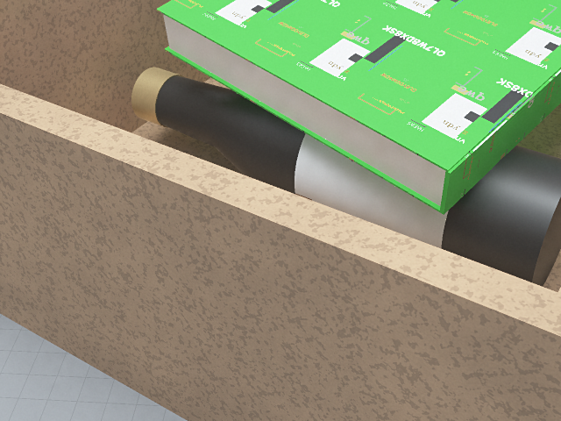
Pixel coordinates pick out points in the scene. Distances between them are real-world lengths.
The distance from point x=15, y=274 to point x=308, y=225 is 16 centimeters.
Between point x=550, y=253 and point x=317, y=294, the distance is 16 centimeters.
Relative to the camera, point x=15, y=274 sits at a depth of 32 centimeters.
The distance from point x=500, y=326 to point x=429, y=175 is 13 centimeters.
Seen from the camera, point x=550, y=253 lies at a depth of 34 centimeters.
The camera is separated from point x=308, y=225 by 20 centimeters.
